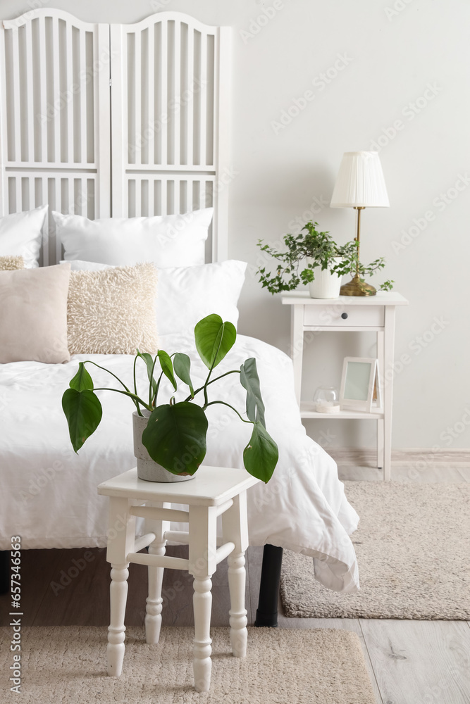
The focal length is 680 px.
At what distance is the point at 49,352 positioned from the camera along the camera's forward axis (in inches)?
89.5

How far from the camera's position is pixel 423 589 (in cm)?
197

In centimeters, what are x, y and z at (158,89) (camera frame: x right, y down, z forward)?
(-34, -119, 308)

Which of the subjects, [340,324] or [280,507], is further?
[340,324]

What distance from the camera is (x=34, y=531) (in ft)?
5.25

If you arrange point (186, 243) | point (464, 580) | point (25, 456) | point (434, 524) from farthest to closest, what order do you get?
point (186, 243) → point (434, 524) → point (464, 580) → point (25, 456)

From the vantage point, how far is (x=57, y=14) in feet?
9.86

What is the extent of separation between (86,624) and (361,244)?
6.89ft

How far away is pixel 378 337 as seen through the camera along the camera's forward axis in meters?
3.00

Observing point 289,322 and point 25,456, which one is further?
point 289,322

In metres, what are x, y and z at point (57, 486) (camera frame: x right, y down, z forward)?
(-0.41, 0.31, 1.58)

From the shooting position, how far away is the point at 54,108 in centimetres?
307

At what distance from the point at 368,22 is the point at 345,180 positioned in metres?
0.77

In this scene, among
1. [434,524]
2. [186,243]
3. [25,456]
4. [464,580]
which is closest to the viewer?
[25,456]

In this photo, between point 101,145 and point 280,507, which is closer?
point 280,507

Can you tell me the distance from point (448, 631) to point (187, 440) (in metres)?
0.96

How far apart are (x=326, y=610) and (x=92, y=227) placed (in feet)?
6.02

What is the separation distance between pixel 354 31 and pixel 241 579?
2514mm

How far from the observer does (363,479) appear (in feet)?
9.80

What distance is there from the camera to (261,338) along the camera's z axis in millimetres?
3254

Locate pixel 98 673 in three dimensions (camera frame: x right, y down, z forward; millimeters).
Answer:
(-308, 725, 1536)

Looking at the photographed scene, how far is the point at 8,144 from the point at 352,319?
1737mm

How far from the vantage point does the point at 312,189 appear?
10.3 ft
